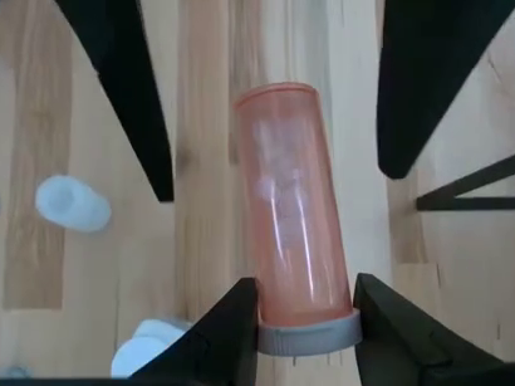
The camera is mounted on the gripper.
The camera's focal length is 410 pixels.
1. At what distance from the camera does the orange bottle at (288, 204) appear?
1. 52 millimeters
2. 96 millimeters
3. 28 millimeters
2. 96 millimeters
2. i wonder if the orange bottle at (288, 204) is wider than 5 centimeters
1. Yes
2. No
2. No
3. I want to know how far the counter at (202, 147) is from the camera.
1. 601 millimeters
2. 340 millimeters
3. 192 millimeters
2. 340 millimeters
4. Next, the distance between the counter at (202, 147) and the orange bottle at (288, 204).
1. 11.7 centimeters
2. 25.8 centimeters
2. 25.8 centimeters
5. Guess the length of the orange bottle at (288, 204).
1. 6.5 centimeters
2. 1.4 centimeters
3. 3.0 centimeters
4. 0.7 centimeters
1. 6.5 centimeters
